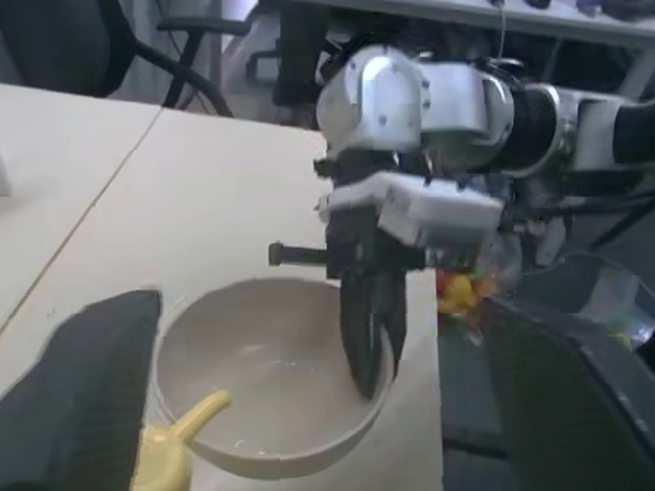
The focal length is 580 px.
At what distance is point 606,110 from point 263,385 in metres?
0.311

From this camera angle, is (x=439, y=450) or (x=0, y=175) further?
(x=0, y=175)

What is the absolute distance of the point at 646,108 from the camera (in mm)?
414

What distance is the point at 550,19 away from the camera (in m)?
1.323

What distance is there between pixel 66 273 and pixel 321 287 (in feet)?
1.029

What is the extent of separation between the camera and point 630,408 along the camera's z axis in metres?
0.069

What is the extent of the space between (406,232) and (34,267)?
42.8cm

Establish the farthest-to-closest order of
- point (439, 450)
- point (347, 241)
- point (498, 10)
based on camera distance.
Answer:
point (498, 10) > point (439, 450) > point (347, 241)

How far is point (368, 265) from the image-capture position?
332 millimetres

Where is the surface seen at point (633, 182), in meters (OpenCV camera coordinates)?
(0.218, -0.044, 0.429)

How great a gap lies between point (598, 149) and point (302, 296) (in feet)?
0.776

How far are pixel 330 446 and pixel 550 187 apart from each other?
0.280 m

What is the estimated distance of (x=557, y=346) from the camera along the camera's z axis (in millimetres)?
78

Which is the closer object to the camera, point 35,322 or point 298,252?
point 298,252

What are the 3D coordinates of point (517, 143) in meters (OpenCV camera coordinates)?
(0.131, -0.071, 0.414)

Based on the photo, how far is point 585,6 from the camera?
1.378 metres

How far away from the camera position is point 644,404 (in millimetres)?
69

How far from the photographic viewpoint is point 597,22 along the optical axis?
1335 millimetres

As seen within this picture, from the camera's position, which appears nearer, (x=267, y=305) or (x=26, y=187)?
(x=267, y=305)

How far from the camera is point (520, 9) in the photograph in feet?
4.386

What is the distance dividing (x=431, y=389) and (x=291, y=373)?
17.1 cm

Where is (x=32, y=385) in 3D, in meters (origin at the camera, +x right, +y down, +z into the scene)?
(-0.038, 0.018, 0.071)

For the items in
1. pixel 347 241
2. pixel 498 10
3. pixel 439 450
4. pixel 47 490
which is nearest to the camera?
pixel 47 490
